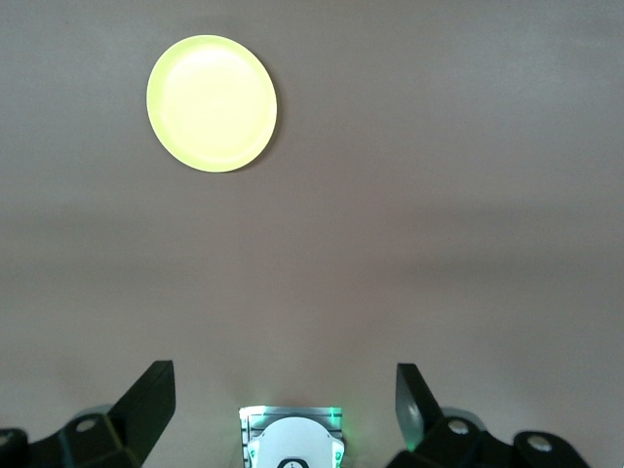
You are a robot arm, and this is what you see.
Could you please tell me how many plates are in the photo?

One

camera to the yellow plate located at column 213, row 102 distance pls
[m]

Its depth is about 0.547 meters.

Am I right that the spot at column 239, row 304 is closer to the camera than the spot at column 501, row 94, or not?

no

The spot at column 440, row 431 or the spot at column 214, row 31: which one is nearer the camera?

The closer one is the spot at column 440, row 431.

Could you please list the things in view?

A plate, a plain grey surface and parts of a gripper

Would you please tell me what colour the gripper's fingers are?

Black

